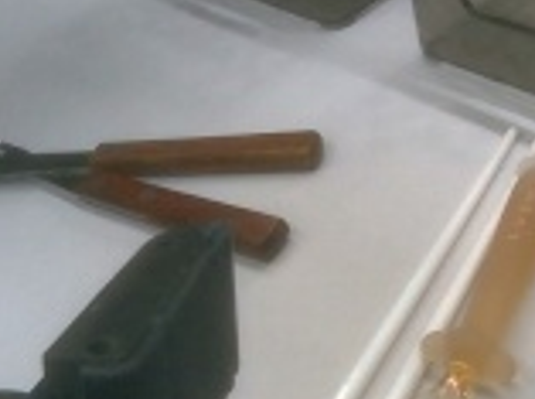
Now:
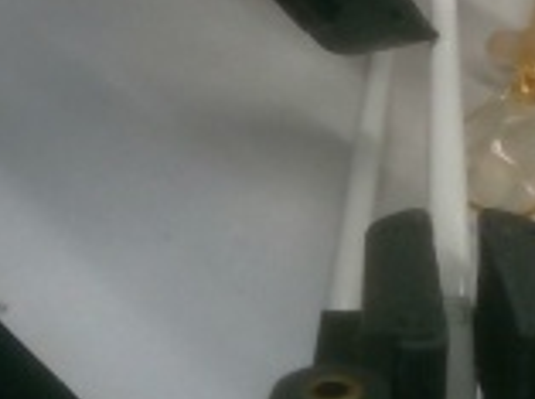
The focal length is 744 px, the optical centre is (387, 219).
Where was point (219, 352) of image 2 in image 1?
out of view
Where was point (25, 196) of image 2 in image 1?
out of view
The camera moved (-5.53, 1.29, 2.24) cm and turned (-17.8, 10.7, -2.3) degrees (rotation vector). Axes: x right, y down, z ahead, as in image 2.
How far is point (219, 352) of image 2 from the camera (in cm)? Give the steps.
In image 1: out of view, so can't triangulate
Depth ≈ 16.1 cm
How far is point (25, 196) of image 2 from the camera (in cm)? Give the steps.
In image 1: out of view, so can't triangulate
Depth ≈ 17.9 cm
